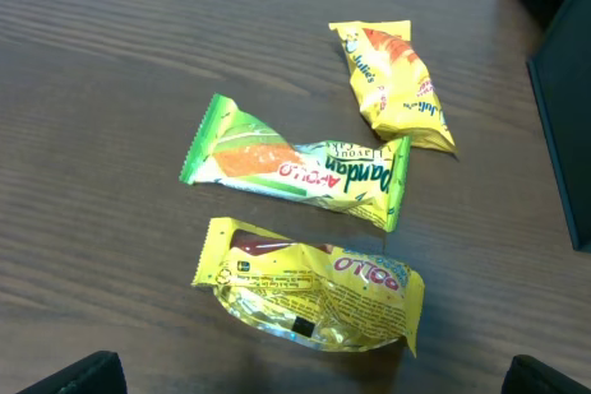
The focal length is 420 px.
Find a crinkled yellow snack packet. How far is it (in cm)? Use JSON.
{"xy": [331, 297], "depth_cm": 18.4}
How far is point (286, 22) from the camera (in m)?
0.333
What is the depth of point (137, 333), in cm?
19.1
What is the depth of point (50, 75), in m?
0.275
